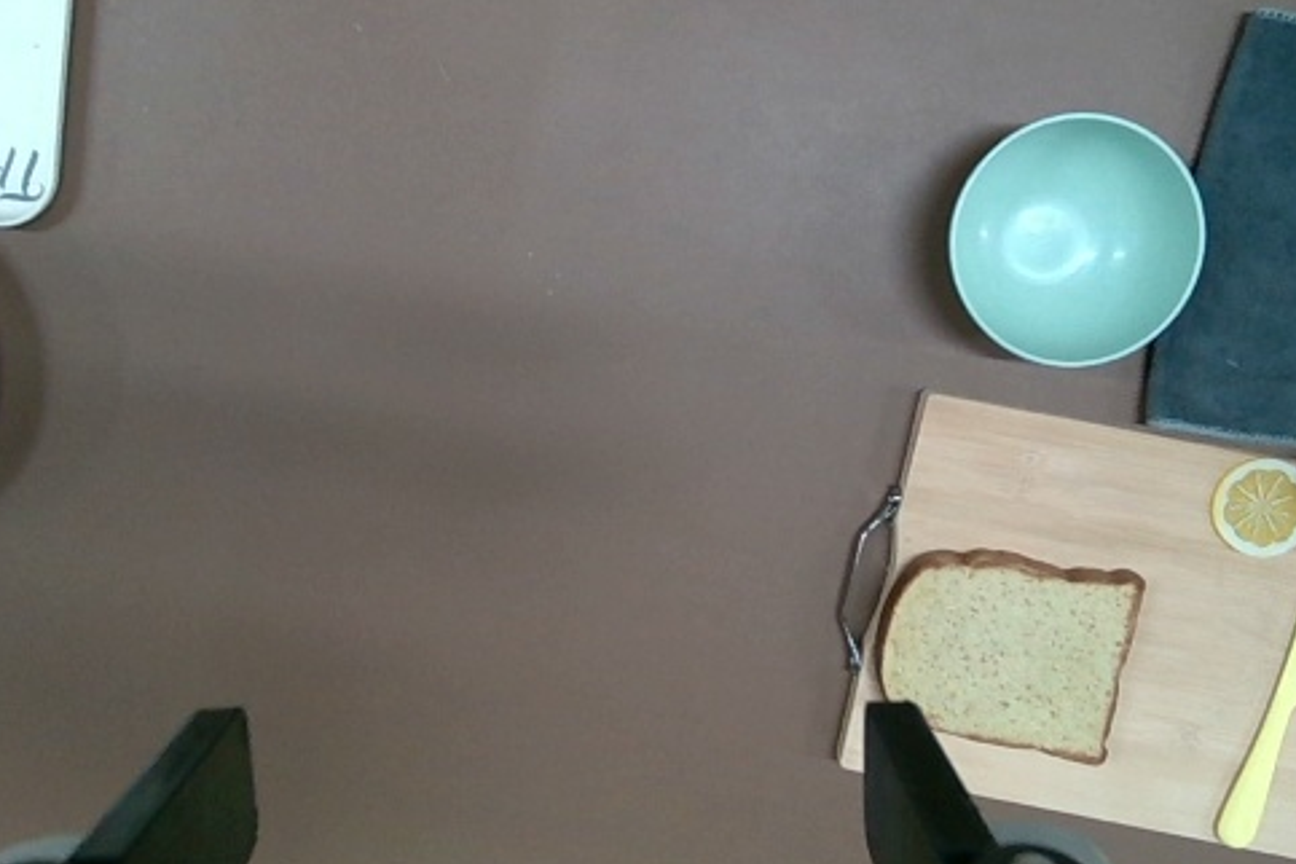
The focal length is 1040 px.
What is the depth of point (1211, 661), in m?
0.609
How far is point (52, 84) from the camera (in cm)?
59.9
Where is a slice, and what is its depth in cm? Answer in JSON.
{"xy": [1012, 653], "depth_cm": 61.2}
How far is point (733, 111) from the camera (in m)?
0.588
